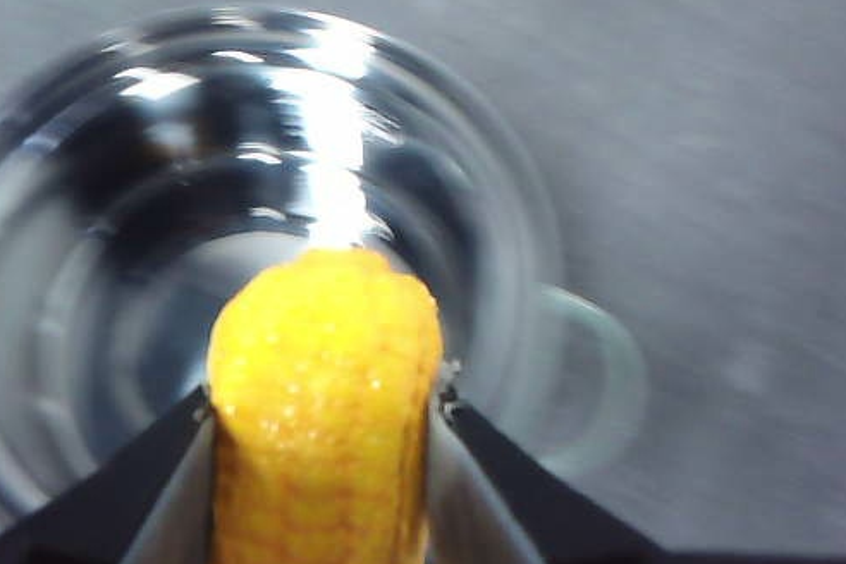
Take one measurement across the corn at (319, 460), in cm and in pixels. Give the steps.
Real size ≈ 3.1 cm
Edges: (217, 455), (421, 465)
Size in the image = √((421 - 217)² + (465 - 455)²) = 204 px
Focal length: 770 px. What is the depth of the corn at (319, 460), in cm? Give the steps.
Depth = focal length · real size / size in the image = 770 · 3.1 / 204 = 11.7 cm
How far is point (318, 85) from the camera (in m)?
0.333
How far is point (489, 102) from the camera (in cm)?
46.8
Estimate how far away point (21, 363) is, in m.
0.328
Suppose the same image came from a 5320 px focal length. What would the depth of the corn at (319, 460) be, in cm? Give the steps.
Depth = focal length · real size / size in the image = 5320 · 3.1 / 204 = 80.8 cm
